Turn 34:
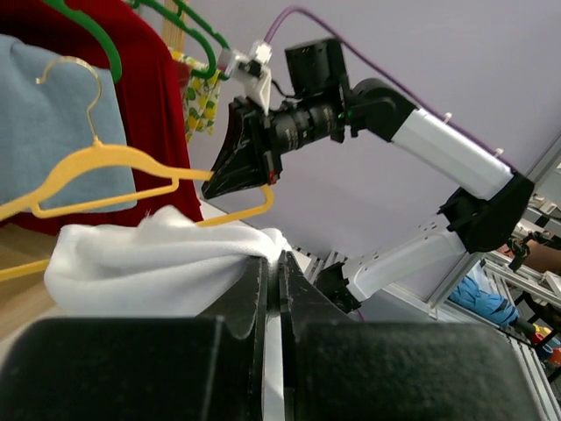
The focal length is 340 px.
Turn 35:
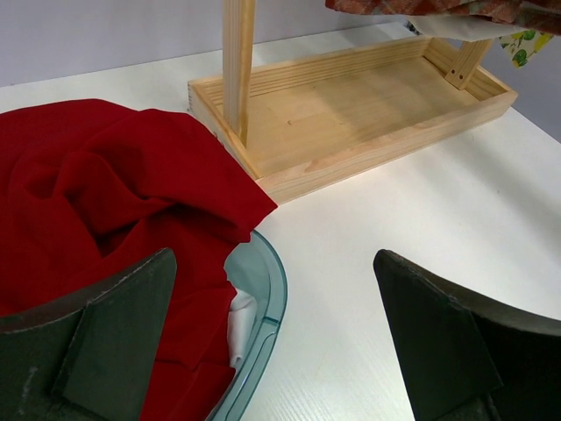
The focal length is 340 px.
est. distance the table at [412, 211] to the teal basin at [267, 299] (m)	0.29
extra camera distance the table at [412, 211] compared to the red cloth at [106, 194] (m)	0.25
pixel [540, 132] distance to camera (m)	0.67
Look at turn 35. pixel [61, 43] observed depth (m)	0.53
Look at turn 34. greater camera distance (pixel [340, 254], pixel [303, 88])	pixel [340, 254]
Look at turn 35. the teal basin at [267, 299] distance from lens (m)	0.31
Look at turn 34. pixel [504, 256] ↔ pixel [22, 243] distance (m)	1.41
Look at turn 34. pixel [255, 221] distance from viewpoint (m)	0.99
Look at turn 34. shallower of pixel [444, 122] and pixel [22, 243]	pixel [444, 122]
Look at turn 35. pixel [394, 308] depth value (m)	0.13
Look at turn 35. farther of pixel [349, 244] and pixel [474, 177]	pixel [474, 177]
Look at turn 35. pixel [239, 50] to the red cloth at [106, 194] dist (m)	0.23
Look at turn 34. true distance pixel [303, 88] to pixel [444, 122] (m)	0.19
